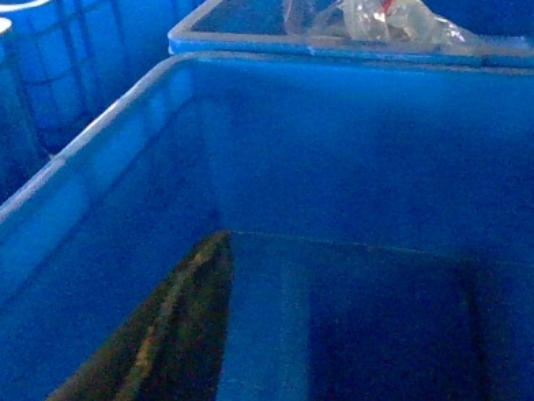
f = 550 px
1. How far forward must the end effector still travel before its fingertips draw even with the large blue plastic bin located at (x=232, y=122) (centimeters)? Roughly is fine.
27 centimeters
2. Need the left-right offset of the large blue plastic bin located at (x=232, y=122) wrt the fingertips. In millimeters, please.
Left 83 millimeters
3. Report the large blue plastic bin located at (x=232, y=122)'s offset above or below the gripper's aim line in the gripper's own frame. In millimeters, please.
Down 131 millimeters
